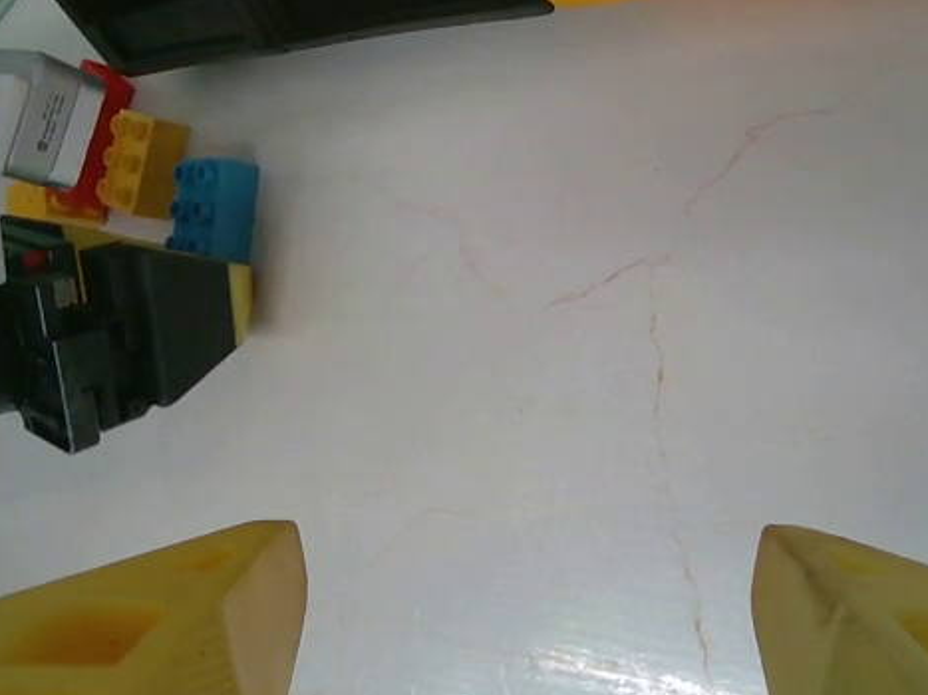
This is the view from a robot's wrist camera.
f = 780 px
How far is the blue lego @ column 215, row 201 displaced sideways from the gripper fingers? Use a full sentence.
The arm's lateral step to align the jaws with the blue lego @ column 215, row 201 is 13.3 centimetres left.
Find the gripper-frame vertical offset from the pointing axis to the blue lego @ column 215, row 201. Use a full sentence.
The TCP, moving up or down in the end effector's frame to center on the blue lego @ column 215, row 201, needs to go 4.6 centimetres down.
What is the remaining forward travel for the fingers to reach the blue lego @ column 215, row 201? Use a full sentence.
Projected onto the approach axis, the distance from the fingertips to the blue lego @ column 215, row 201 comes to 24.2 centimetres.
